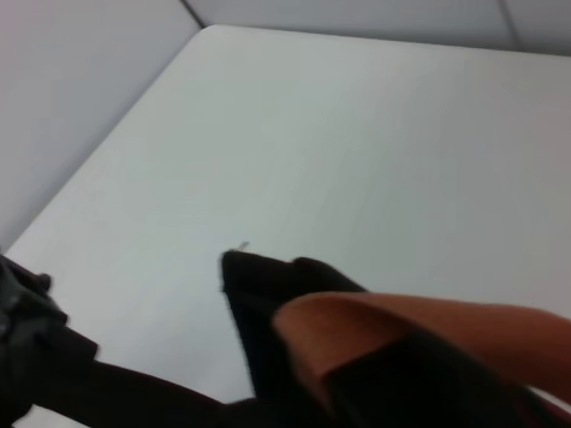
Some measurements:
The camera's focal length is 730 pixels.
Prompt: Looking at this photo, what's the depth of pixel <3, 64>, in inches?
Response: 28.5 inches.

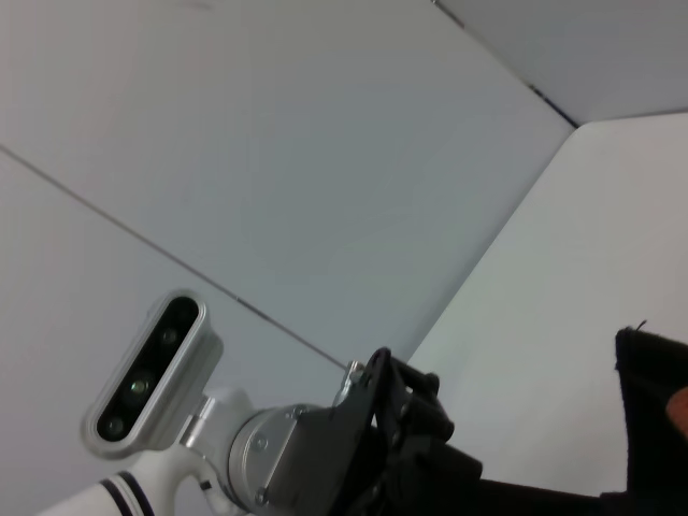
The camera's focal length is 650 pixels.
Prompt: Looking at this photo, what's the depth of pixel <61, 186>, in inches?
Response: 26.6 inches.

